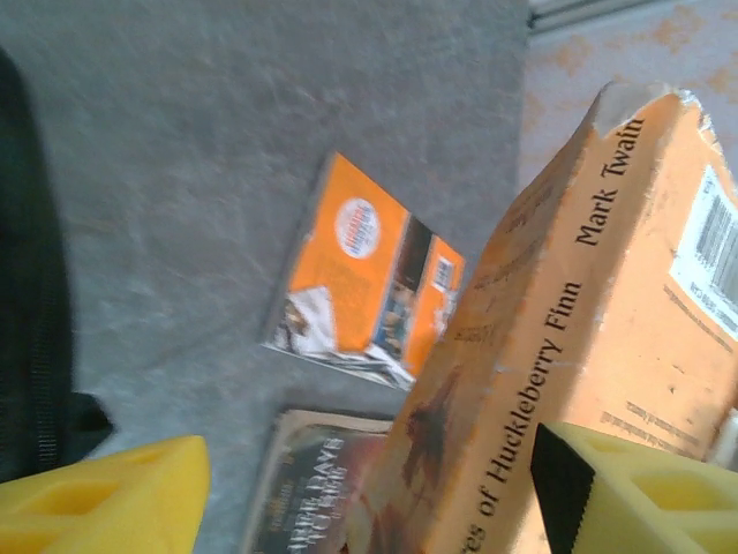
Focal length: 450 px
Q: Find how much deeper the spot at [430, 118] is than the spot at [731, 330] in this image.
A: 32.1cm
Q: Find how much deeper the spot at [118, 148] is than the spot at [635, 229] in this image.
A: 15.0cm
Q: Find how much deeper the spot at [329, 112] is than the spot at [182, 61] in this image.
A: 8.8cm
